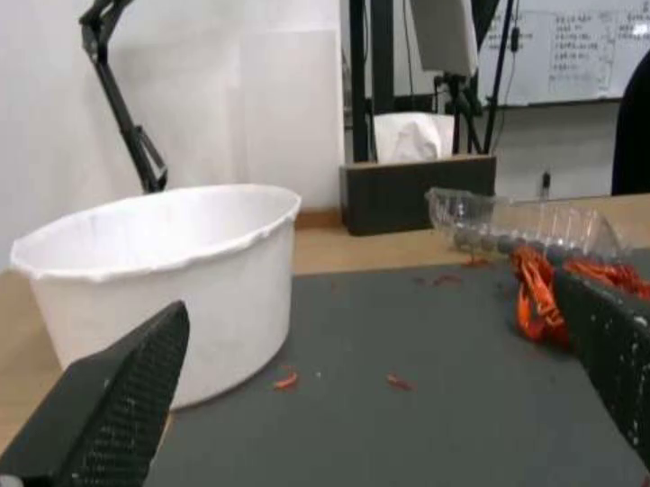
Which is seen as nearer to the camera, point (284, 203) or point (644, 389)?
point (644, 389)

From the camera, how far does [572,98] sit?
2488 mm

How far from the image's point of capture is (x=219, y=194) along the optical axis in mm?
480

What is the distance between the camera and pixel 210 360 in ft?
1.026

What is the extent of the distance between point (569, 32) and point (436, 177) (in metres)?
2.261

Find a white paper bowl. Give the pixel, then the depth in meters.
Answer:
(169, 275), 0.277 meters

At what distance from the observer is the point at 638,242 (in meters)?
0.565

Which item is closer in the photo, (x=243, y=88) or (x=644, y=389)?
(x=644, y=389)

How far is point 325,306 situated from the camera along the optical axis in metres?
0.457

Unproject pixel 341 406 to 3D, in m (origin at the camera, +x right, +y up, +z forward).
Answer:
(0.012, -0.087, 0.309)

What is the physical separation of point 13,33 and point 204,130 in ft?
1.032

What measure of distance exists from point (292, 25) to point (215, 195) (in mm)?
331

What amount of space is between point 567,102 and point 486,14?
5.085 feet

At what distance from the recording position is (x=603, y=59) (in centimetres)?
245.0

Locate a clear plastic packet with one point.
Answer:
(519, 226)

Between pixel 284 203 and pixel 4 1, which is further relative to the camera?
pixel 4 1

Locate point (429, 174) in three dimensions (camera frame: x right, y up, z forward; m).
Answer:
(0.157, 0.077, 0.656)

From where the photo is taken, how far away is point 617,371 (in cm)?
9.3

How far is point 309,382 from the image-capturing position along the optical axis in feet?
1.113
